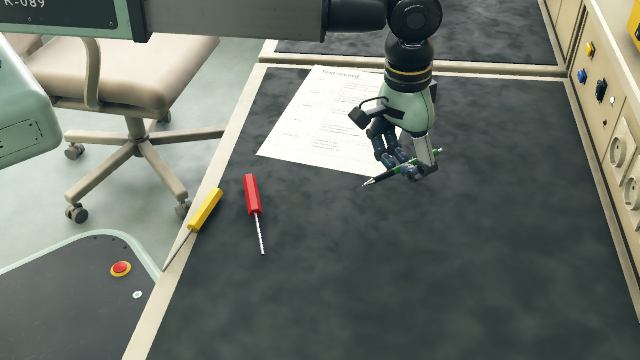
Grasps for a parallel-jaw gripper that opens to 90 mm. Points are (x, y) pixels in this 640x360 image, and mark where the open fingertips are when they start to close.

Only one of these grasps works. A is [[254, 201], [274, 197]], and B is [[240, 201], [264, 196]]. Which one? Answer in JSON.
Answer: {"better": "B", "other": "finger_hits_object"}

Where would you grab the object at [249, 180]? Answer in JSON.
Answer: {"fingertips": [[234, 209], [273, 203]]}

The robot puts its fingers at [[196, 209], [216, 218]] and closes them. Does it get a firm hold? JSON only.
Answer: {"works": true}

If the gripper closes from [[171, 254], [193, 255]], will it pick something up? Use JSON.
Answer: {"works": false, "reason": "off_balance"}

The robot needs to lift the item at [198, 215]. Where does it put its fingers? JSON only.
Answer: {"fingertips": [[180, 226], [206, 234]]}

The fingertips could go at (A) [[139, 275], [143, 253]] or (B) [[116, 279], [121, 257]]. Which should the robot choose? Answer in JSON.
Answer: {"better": "B", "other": "misses"}

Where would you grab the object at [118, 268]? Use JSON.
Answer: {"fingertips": [[116, 280], [124, 256]]}

